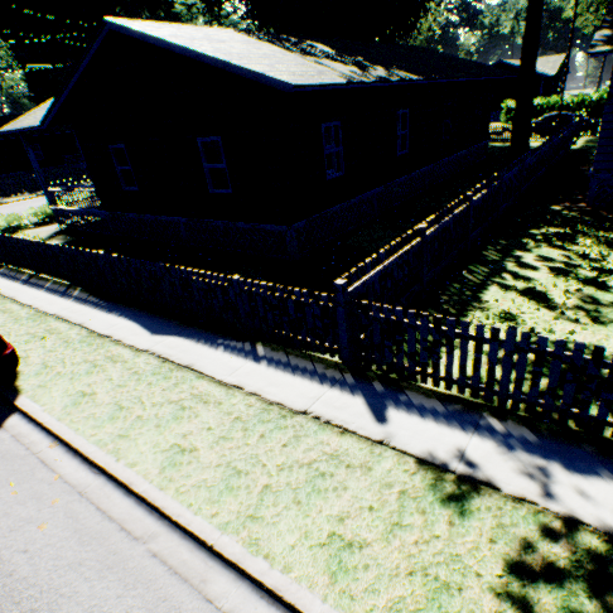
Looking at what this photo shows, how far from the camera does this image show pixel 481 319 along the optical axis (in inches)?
306

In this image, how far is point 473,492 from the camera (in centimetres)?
425

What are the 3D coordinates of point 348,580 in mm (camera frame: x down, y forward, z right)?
(2576, 3622, 401)

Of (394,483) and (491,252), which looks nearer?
(394,483)

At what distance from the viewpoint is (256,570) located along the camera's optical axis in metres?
3.85

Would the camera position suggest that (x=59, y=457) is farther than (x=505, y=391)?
Yes

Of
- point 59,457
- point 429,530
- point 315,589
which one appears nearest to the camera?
point 315,589

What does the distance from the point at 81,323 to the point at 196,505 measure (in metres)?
6.87

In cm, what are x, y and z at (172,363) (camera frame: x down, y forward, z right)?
(110, 764, -248)

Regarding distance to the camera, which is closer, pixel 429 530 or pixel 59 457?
pixel 429 530

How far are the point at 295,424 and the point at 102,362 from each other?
450 centimetres

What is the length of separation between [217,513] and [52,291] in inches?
408

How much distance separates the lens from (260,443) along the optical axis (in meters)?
5.43

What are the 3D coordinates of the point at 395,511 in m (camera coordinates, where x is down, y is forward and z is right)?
(2.22, 4.19, 0.97)

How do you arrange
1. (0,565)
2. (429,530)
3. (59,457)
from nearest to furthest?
1. (429,530)
2. (0,565)
3. (59,457)

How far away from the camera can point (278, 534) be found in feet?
13.7

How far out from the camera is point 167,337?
8.67 m

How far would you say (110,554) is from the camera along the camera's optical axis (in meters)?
4.39

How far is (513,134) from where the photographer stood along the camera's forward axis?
20823 millimetres

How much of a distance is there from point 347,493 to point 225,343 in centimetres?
438

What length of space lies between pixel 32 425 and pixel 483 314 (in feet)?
27.2

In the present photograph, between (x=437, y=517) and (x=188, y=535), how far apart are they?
2.73m

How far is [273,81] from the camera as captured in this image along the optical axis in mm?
9540
